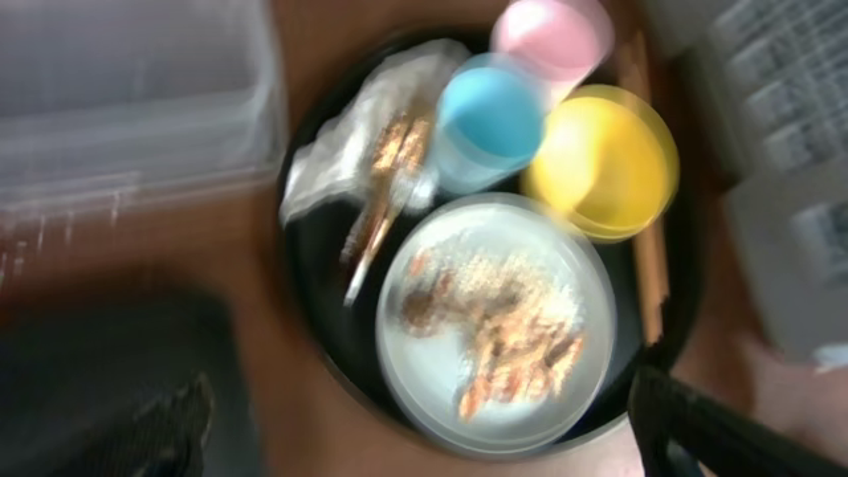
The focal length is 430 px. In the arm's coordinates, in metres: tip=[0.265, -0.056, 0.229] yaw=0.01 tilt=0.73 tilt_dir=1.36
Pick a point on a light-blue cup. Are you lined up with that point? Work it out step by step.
Light-blue cup: pixel (490, 114)
Where the gripper would land if lowered straight down: (364, 361)
Gap right in the picture: about 0.089 m
Gap up in the picture: about 0.188 m
Picture right, in the arm's axes = (cos(yaw), sin(yaw)) = (cos(0.01), sin(0.01)) = (1.000, 0.010)
Picture up, in the arm's axes = (-sin(yaw), cos(yaw)) = (-0.010, 1.000)
Move = gap right * picture right + gap up * picture up = 0.089 * (1.000, 0.010) + 0.188 * (-0.010, 1.000) = (0.087, 0.189) m
Goal = tip + move = (0.265, -0.056) + (0.087, 0.189) = (0.352, 0.133) m
Distance to move = sqrt(0.087^2 + 0.189^2) = 0.208 m
Lined up (within 0.02 m)? 0.208 >= 0.02, so no
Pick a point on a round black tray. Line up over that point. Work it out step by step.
Round black tray: pixel (316, 232)
Where the gripper would land if lowered straight down: (364, 361)
Gap right in the picture: about -0.040 m
Gap up in the picture: about 0.095 m
Picture right, in the arm's axes = (cos(yaw), sin(yaw)) = (cos(0.01), sin(0.01)) = (1.000, 0.010)
Picture up, in the arm's axes = (-sin(yaw), cos(yaw)) = (-0.010, 1.000)
Move = gap right * picture right + gap up * picture up = -0.040 * (1.000, 0.010) + 0.095 * (-0.010, 1.000) = (-0.041, 0.095) m
Goal = tip + move = (0.265, -0.056) + (-0.041, 0.095) = (0.224, 0.039) m
Distance to move = sqrt((-0.041)^2 + 0.095^2) = 0.103 m
Lined up already (within 0.02 m)? 0.103 >= 0.02, so no
